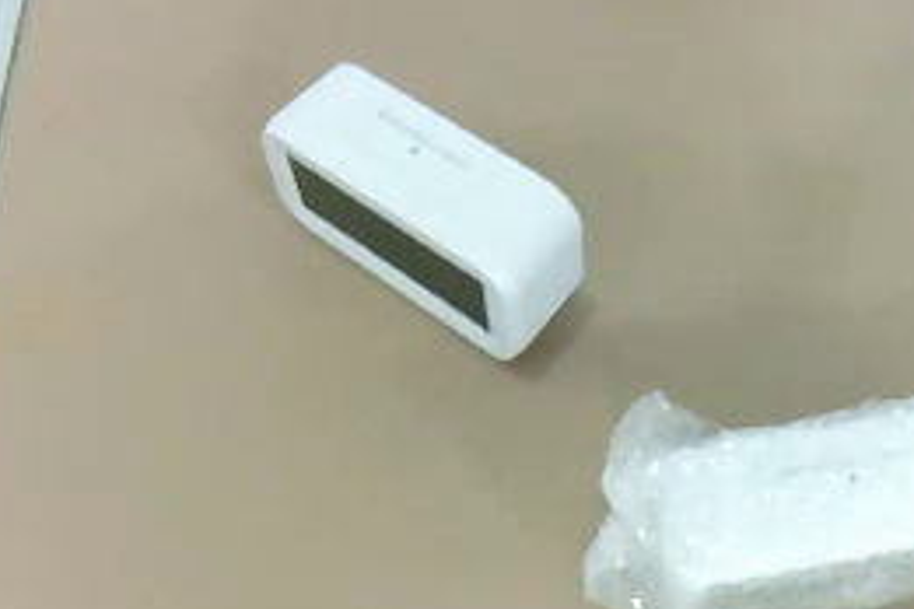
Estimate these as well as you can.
If the wrapped clock @ column 859, row 509 started tipping sideways toward the bare clock @ column 421, row 208, which side of the wrapped clock @ column 859, row 509, right or left as the camera sees it, would need a brace? left
In pixel coordinates with the origin at the top-left and y increasing downward, which has the smaller y value: the wrapped clock @ column 859, row 509 or the bare clock @ column 421, row 208? the bare clock
If the wrapped clock @ column 859, row 509 were pushed directly away from the centre of the photo, which way would it move in the image, left or right? right
A graduated filter darkens the photo progressively toward its bottom edge. Which of the bare clock @ column 421, row 208 or the wrapped clock @ column 859, row 509 gets darkened more? the wrapped clock
